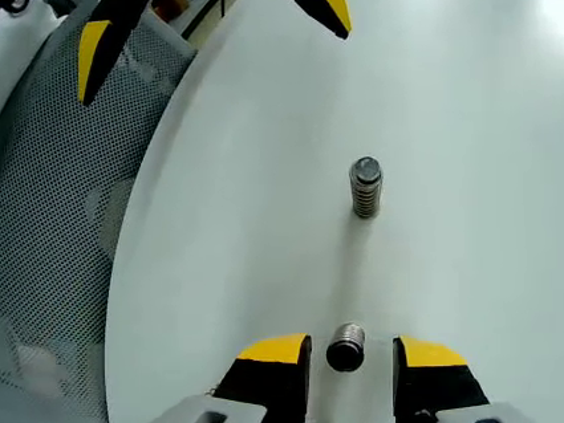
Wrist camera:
What's the z-distance of point <385, 186> from the camera in millimetres?
=> 173 millimeters.
Please give distance of point <193, 292> from the sprung pin seen at <345, 348>. I need it in millimetres.
=> 123 millimeters.
What's the camera's distance to the sprung pin seen at <345, 348> in millimetres?
=> 99 millimeters.
What's the camera depth reading for point <193, 292> in millimetres?
=> 186 millimeters.
